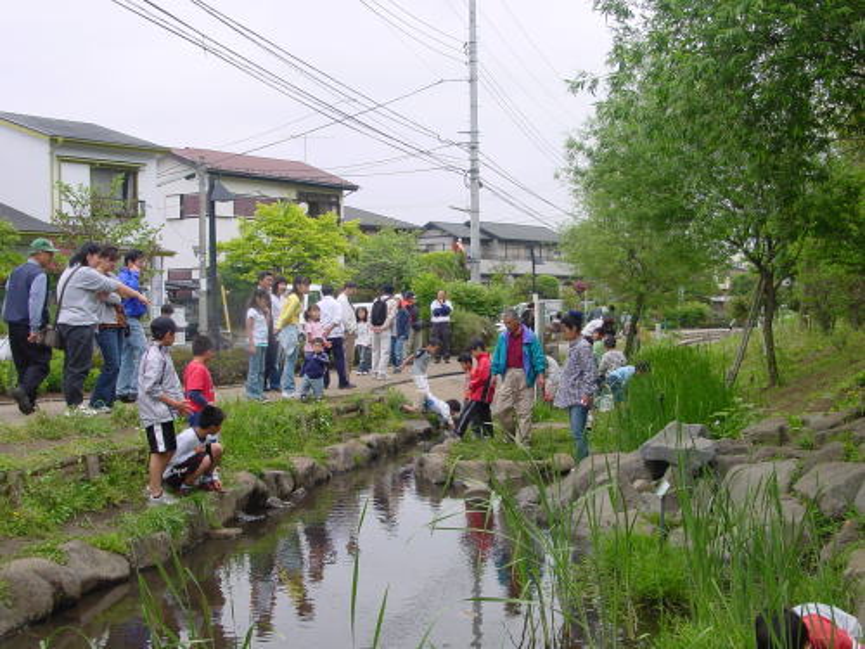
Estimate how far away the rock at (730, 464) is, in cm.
804.7
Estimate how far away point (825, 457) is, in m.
7.453
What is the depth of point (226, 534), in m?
7.982
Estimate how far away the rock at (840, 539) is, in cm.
573.0
